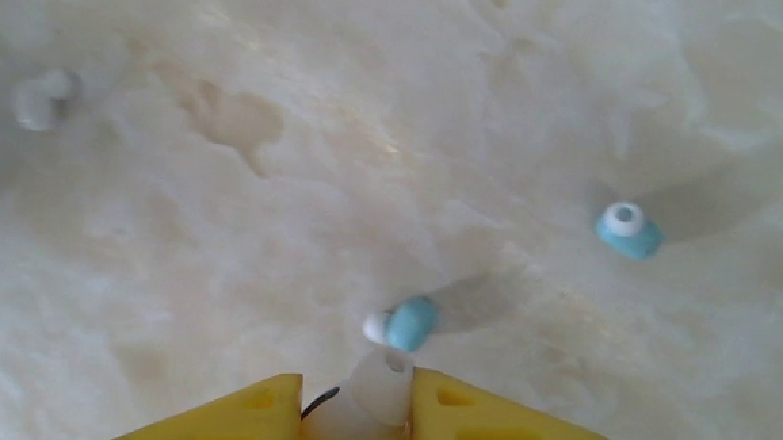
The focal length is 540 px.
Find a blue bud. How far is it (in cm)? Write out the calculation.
Pixel: (407, 322)
Opposite edges: (373, 342), (437, 313)
Apparent span = √((437 - 373)² + (342 - 313)²) = 70 px
True span ≈ 2.7 cm
Depth = focal length × true span / apparent span = 540 × 2.7 / 70 = 20.8 cm
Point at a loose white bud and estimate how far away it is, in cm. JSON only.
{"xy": [45, 99], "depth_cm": 21.7}
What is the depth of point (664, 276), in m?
0.194
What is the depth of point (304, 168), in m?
0.211
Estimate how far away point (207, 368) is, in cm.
22.7
